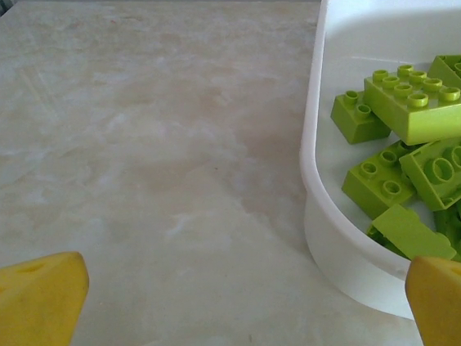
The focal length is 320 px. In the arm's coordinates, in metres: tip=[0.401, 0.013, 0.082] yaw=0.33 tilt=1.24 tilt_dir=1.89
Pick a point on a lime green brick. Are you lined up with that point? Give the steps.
Lime green brick: pixel (424, 110)
Going straight down, the gripper lands at: (239, 340)
Offset right in the image ≈ 0.089 m
Offset up in the image ≈ 0.086 m
Image right, in the arm's axes = (cos(yaw), sin(yaw)) = (cos(0.33), sin(0.33)) = (0.946, 0.324)
Image up, in the arm's axes = (-sin(yaw), cos(yaw)) = (-0.324, 0.946)
Move = offset right · image right + offset up · image up = 0.089 · (0.946, 0.324) + 0.086 · (-0.324, 0.946) = (0.056, 0.110) m
Target = tip + move = (0.401, 0.013) + (0.056, 0.110) = (0.457, 0.123) m
Distance to move = √(0.056² + 0.110²) = 0.123 m
Lined up (within 0.02 m)? 0.123 ≥ 0.02, so no
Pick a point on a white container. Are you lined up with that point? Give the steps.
White container: pixel (373, 28)
Going straight down, the gripper lands at: (239, 340)
Offset right in the image ≈ 0.107 m
Offset up in the image ≈ 0.223 m
Image right, in the arm's axes = (cos(yaw), sin(yaw)) = (cos(0.33), sin(0.33)) = (0.946, 0.324)
Image up, in the arm's axes = (-sin(yaw), cos(yaw)) = (-0.324, 0.946)
Move = offset right · image right + offset up · image up = 0.107 · (0.946, 0.324) + 0.223 · (-0.324, 0.946) = (0.029, 0.246) m
Target = tip + move = (0.401, 0.013) + (0.029, 0.246) = (0.430, 0.259) m
Distance to move = √(0.029² + 0.246²) = 0.248 m
Lined up (within 0.02 m)? 0.248 ≥ 0.02, so no
